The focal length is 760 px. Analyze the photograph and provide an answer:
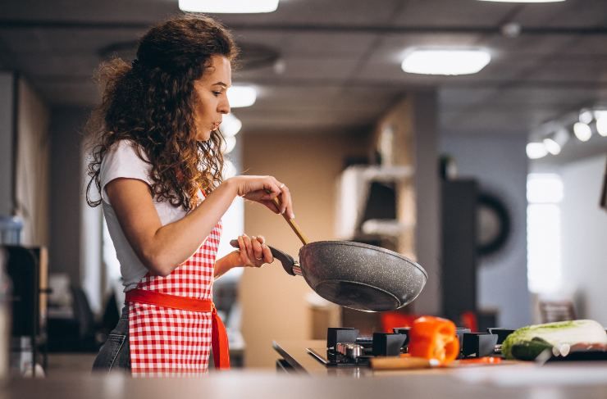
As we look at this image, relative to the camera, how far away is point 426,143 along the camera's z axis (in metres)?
6.61

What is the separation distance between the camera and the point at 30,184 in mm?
6504

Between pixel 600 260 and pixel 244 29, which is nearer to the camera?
pixel 244 29

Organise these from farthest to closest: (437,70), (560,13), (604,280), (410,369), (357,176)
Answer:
1. (604,280)
2. (357,176)
3. (437,70)
4. (560,13)
5. (410,369)

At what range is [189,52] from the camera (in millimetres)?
1525

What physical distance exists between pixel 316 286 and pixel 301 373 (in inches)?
8.4

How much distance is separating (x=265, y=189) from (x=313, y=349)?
398mm

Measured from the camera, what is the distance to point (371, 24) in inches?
186

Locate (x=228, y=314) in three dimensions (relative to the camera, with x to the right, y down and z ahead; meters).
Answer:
(-0.84, 1.28, 8.52)

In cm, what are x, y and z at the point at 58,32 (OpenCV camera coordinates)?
(-156, -107, 488)

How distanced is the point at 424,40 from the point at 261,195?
151 inches

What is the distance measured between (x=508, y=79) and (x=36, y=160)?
4.11 meters

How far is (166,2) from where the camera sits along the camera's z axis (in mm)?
4305

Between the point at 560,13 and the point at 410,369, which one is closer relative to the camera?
the point at 410,369

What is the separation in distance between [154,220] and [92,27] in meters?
3.76

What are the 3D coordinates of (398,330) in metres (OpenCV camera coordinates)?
(0.20, 0.28, 1.61)

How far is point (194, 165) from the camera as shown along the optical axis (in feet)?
5.05

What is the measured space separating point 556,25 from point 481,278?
4.56m

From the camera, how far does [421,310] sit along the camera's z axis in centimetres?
650

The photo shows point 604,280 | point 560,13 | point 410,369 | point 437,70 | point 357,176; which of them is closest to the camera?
point 410,369

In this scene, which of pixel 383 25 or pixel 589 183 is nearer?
pixel 383 25

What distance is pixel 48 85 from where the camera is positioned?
21.2 ft

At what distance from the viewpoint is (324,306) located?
7547 mm
